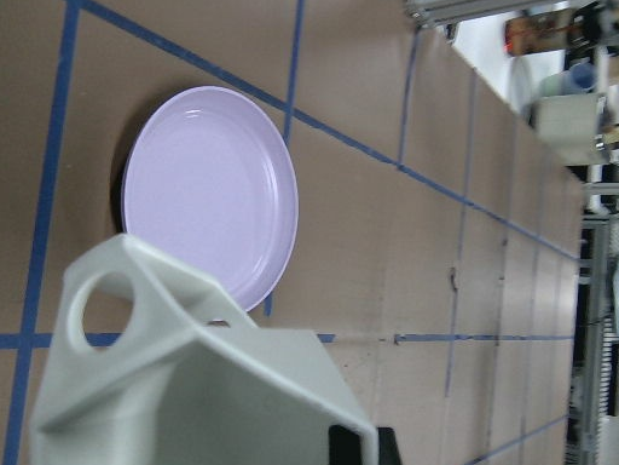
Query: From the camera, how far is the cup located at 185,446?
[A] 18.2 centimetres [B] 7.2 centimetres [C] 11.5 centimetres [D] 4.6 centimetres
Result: A
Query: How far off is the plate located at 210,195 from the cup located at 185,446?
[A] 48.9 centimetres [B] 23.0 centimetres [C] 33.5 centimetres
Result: C
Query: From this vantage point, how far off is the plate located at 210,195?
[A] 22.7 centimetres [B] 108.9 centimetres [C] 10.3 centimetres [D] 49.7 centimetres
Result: D
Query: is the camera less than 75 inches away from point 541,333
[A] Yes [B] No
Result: A
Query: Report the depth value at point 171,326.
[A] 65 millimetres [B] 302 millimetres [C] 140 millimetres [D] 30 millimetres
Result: C
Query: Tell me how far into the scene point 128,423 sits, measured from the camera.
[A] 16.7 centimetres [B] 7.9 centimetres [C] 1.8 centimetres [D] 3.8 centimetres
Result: A
